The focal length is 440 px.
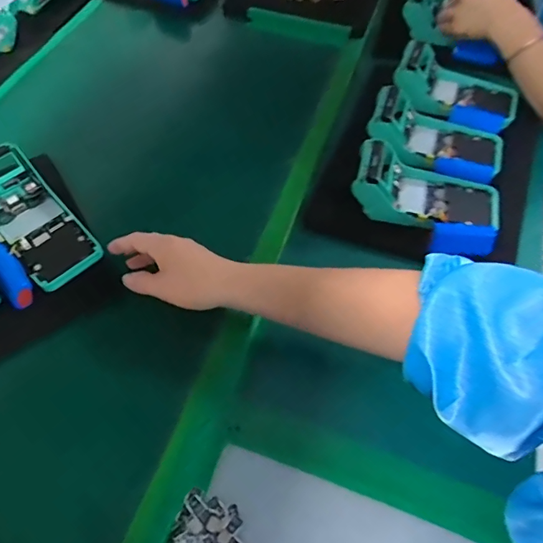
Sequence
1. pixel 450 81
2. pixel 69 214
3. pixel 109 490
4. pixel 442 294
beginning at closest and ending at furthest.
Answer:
pixel 442 294
pixel 109 490
pixel 69 214
pixel 450 81

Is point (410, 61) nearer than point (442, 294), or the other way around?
point (442, 294)

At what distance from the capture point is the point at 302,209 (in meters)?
0.532

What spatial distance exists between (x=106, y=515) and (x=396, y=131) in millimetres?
531

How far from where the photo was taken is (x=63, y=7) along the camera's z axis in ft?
2.554

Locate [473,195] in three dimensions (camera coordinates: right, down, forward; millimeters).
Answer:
(249, -94, 544)

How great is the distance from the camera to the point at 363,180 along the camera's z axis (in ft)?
1.619

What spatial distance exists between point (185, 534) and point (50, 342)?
0.238 metres

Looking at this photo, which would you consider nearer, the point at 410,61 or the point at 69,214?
the point at 69,214

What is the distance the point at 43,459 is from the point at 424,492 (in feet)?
1.177

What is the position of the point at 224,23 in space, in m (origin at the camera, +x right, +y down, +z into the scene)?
(-0.082, -0.433, 0.768)

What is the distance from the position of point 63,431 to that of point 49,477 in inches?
1.65

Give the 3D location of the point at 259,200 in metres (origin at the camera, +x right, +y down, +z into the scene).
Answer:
(-0.018, -0.109, 0.681)

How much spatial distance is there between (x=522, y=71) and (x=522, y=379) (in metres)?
0.579

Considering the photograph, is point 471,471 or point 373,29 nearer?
point 471,471

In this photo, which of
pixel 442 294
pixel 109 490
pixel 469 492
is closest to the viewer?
pixel 442 294

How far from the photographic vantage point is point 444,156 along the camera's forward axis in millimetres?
556

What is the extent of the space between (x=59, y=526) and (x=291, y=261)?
349mm

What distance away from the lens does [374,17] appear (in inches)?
29.74

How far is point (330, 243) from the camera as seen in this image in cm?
53.5

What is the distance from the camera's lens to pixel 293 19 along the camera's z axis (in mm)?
710

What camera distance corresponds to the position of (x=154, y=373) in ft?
1.547

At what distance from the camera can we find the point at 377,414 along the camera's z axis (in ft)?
1.469
